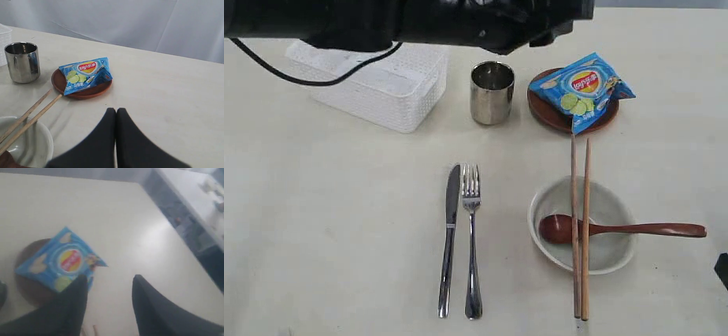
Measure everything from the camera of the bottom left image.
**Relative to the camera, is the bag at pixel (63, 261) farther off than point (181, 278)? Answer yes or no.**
No.

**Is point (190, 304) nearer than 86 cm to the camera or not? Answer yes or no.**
Yes.

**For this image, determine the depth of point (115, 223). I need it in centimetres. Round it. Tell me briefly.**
Close to 52 cm.

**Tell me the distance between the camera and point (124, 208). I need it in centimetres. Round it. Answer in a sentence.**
The camera is 59 cm from point (124, 208).

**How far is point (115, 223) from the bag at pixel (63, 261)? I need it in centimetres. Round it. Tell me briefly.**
Close to 25 cm.

